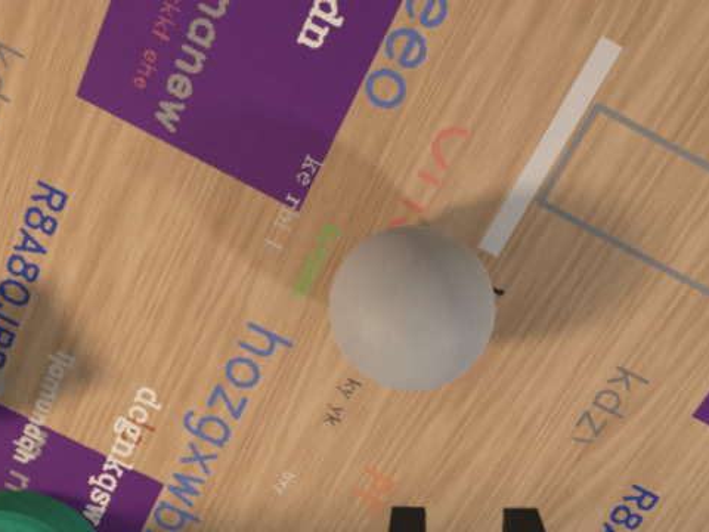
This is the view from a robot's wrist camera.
Query: the spot at pixel (421, 337) further than 0.5 m from cam
Return a boolean.
Result: false
Query: How much more remote from the camera is the spot at pixel (337, 350) than the ball at (411, 308), in m? Roughly is fine.
Result: by 0.08 m
Query: Can you tell how far the spot at pixel (604, 513) is from the camera, in m? Roughly is fine.
Result: It's about 0.35 m away.
Query: distance from camera to the spot at pixel (367, 36), in m? Roughly is fine.
Result: Around 0.30 m.
